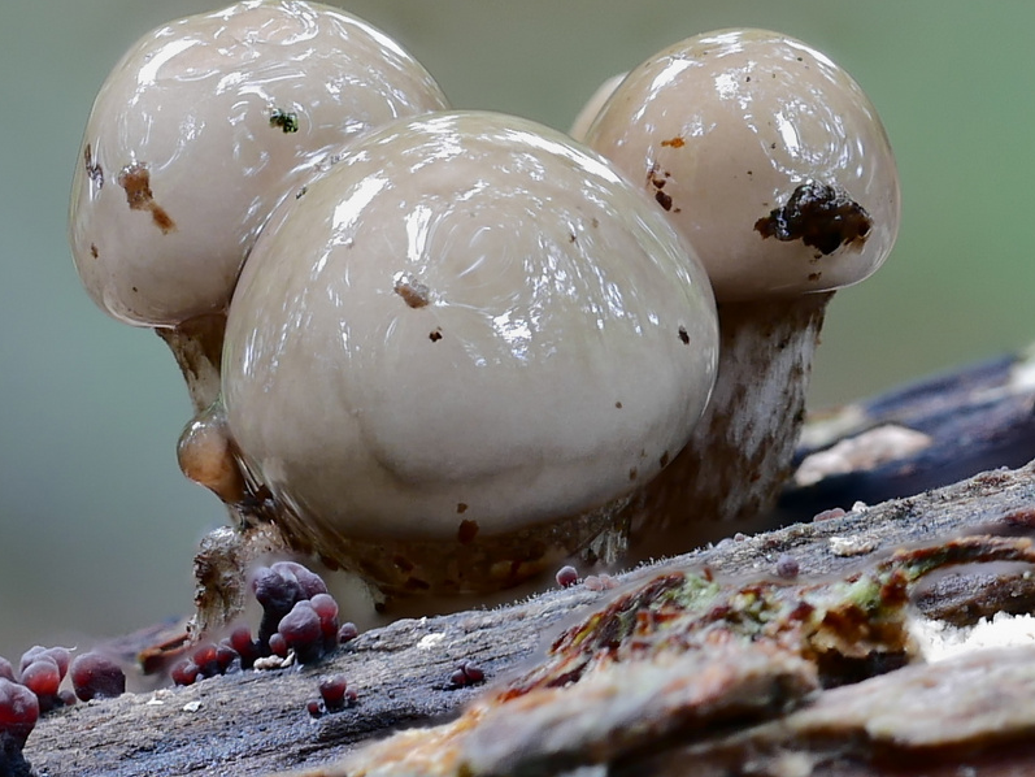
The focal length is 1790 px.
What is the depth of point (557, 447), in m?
0.047
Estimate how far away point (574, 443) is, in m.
0.047
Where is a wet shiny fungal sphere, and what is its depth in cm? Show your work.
Pixel: (466, 352)
Endpoints: (261, 474), (669, 226)
Size in the image = √((669 - 261)² + (474 - 226)²) = 477 px
True size ≈ 1.3 cm
Distance from the camera = focal length × true size / size in the image = 1790 × 1.3 / 477 = 4.9 cm
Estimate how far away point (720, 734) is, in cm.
3.4
